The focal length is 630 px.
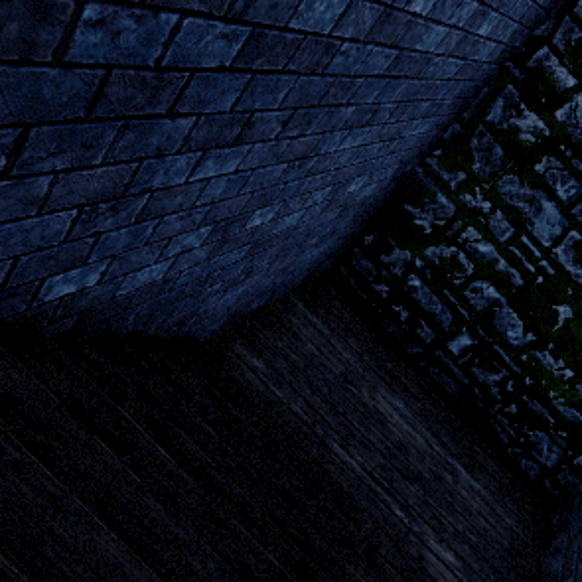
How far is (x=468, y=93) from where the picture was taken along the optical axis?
5849 millimetres

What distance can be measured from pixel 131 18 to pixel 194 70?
0.41m

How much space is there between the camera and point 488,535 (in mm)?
5908

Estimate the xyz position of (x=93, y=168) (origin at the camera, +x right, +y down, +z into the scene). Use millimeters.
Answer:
(-602, -367, 2227)

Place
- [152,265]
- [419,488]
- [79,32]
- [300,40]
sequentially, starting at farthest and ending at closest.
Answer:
1. [419,488]
2. [152,265]
3. [300,40]
4. [79,32]

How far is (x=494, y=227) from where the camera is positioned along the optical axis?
652 centimetres

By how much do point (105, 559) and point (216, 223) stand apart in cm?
202

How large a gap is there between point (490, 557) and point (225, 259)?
395cm

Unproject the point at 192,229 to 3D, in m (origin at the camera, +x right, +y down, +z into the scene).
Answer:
(-0.45, -0.27, 3.30)

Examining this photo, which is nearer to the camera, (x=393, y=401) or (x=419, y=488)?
(x=419, y=488)

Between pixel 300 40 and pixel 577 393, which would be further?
pixel 577 393

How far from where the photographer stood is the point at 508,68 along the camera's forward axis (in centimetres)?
608

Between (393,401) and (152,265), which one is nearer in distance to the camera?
(152,265)

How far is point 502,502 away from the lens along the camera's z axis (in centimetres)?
645

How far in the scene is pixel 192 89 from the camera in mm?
2297

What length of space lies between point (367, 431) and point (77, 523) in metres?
4.43

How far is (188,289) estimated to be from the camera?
403 cm

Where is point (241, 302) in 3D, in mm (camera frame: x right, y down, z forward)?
(-371, 137, 5497)

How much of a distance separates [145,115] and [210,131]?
45cm

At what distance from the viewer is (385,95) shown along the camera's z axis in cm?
398

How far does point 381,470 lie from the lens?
569cm

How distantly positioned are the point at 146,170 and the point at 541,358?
5.39m

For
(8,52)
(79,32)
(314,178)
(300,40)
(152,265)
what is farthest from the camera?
(314,178)
